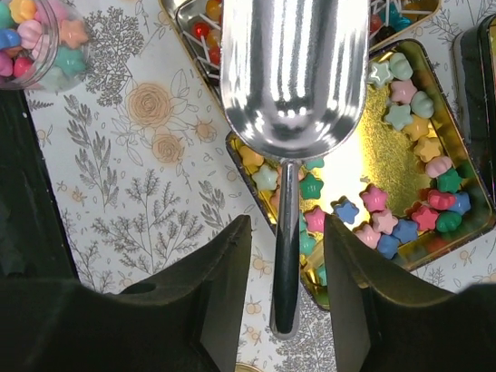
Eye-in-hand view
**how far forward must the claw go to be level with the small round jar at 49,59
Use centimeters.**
16.7 centimeters

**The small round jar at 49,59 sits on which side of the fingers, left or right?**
left

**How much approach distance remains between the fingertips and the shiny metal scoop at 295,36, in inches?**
2.0 inches

